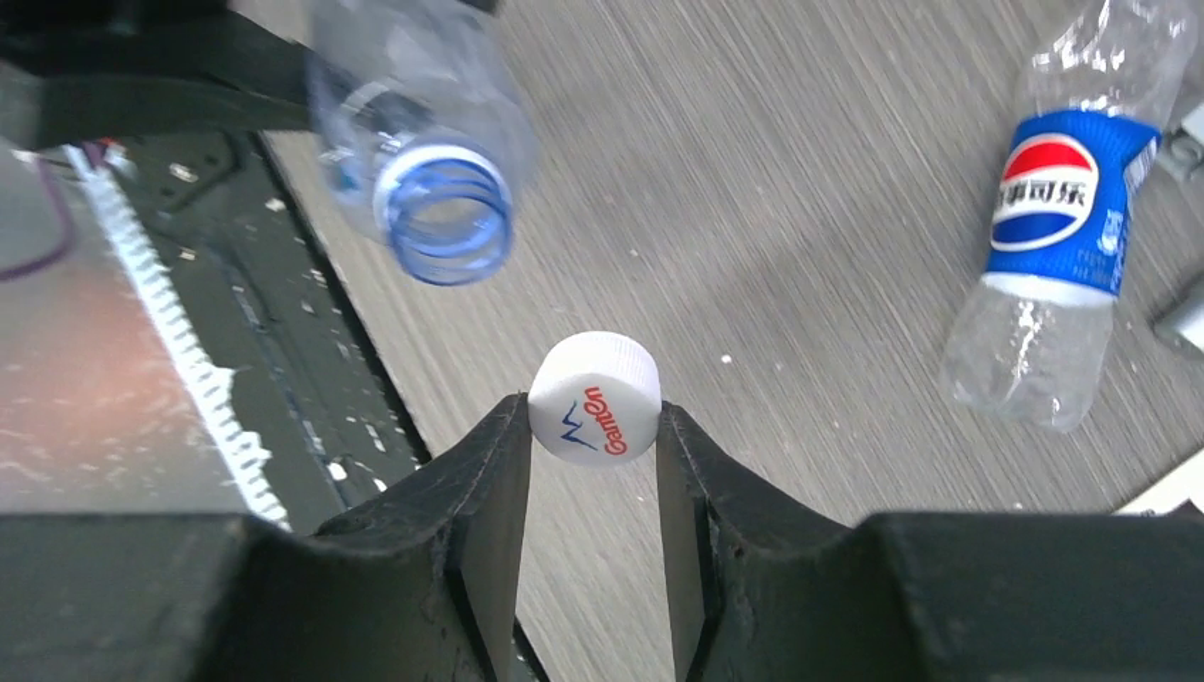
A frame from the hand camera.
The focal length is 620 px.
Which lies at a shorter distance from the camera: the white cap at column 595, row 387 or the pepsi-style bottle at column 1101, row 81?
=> the white cap
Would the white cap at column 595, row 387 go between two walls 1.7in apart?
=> yes
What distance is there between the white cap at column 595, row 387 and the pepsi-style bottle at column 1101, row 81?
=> 28.9cm
